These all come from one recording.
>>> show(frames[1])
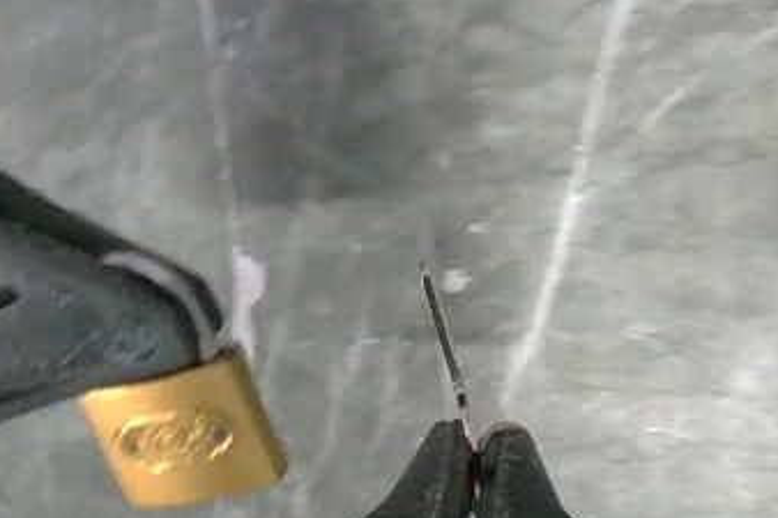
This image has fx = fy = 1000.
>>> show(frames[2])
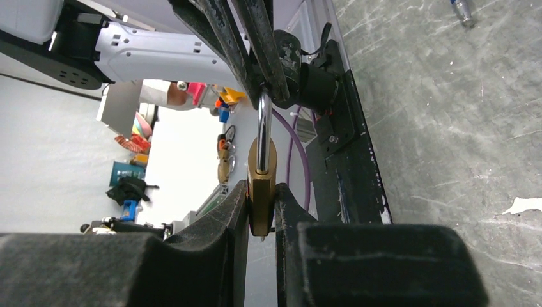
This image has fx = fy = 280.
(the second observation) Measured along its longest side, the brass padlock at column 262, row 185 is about 6cm.
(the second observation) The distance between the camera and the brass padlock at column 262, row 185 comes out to 11cm.
